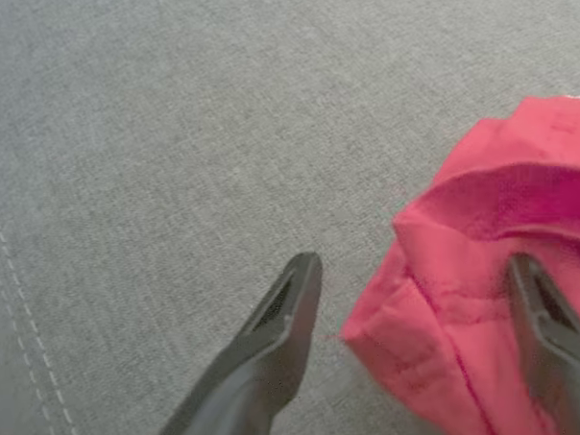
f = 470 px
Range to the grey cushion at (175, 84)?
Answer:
209 mm
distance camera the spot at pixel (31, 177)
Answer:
202 mm
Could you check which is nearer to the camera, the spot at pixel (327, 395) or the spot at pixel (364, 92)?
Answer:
the spot at pixel (327, 395)
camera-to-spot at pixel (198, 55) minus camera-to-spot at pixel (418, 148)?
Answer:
41 mm
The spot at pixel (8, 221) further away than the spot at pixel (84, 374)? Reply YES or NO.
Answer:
YES
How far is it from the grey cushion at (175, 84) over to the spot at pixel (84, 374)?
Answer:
113 mm
